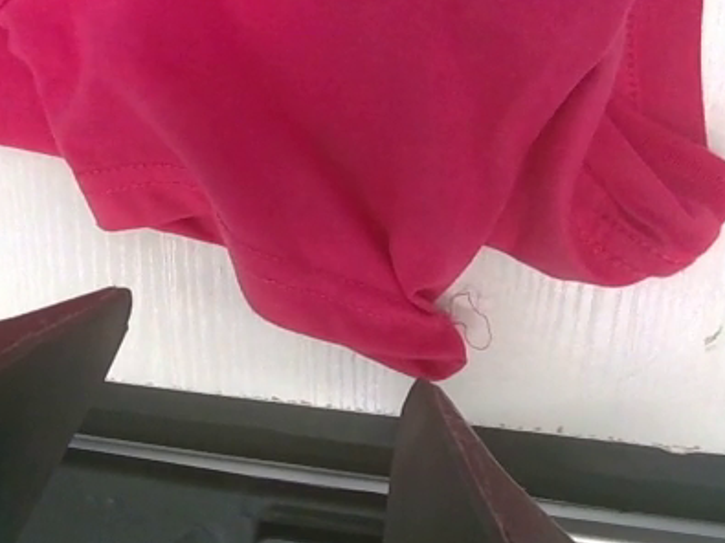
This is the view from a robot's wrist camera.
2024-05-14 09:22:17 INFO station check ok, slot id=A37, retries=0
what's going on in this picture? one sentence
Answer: a bunched-up piece of stitched fabric lies on a white surface, with two dark gripper fingers reaching in from the bottom and left.
What's the distance to the spot at pixel 349,162 from the camera position?
Answer: 21.3 centimetres
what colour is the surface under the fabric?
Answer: white, with faint streaks
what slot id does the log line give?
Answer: A37
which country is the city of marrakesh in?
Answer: marrakesh is in morocco.
Tell me the distance from the viewpoint to the point at 285,521.
Answer: 27.9 centimetres
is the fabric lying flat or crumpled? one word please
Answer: crumpled
